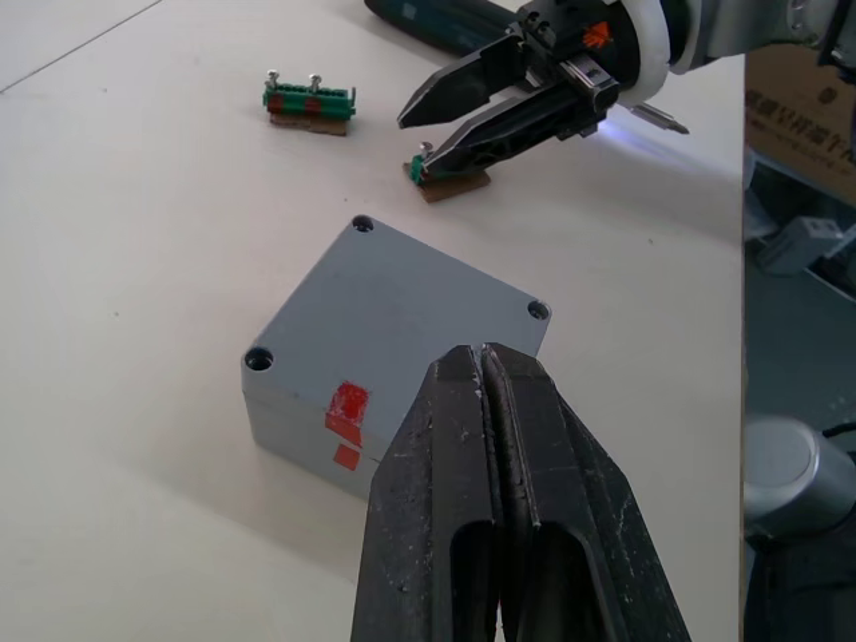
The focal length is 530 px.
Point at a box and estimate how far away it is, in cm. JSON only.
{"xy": [335, 371], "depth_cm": 14.7}
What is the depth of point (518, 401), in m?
0.071
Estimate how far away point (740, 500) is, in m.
0.217
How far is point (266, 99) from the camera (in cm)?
27.2
